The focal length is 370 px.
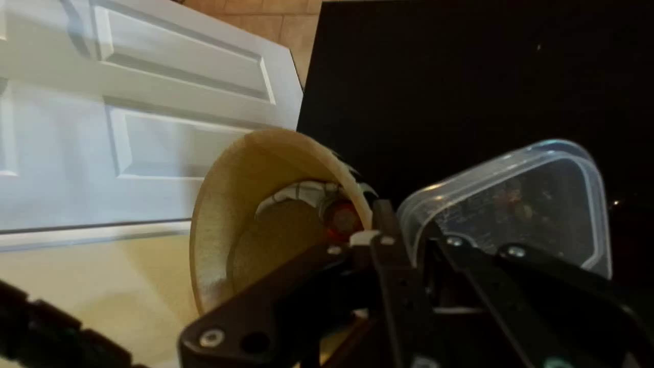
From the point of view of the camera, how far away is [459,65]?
43.2 centimetres

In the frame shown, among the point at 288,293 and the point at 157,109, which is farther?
the point at 157,109

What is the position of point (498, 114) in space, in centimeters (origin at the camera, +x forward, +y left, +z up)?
(40.4, -18.2, 7.7)

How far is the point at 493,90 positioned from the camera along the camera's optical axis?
408 mm

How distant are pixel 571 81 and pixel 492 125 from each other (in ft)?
0.264

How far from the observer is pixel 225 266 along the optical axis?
51.7cm

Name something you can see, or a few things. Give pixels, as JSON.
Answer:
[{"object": "clear plastic bowl", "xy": [557, 204]}]

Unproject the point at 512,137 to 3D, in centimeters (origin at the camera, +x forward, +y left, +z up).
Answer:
(39.5, -19.2, 5.1)

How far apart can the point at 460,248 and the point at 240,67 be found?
4.417 feet

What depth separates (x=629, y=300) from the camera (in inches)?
3.83

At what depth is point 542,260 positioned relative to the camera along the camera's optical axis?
116 mm

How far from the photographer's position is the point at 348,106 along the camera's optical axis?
0.528 meters

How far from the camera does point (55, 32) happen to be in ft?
2.923

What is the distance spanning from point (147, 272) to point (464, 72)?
2.216ft

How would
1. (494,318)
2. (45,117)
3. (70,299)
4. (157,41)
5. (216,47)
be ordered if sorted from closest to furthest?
(494,318) → (70,299) → (45,117) → (157,41) → (216,47)

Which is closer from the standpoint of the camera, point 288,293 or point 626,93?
point 288,293

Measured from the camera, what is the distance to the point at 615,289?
102 mm

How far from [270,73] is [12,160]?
915mm
